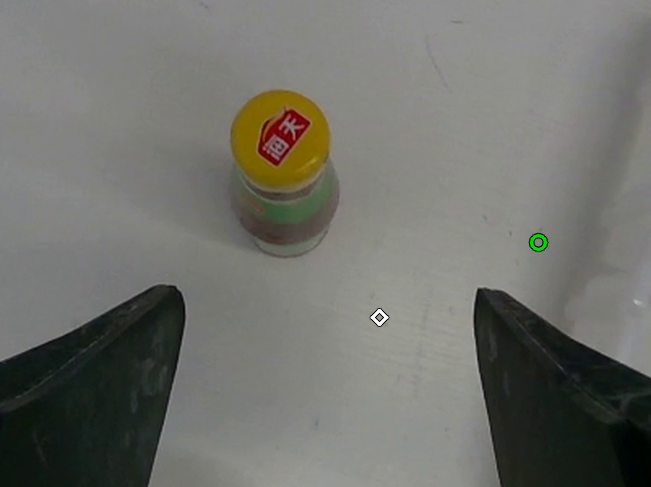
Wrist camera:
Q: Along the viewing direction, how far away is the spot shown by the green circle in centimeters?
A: 40.2 cm
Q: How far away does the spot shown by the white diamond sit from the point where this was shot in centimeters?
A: 39.3 cm
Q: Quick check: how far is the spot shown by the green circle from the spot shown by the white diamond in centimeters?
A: 11.3 cm
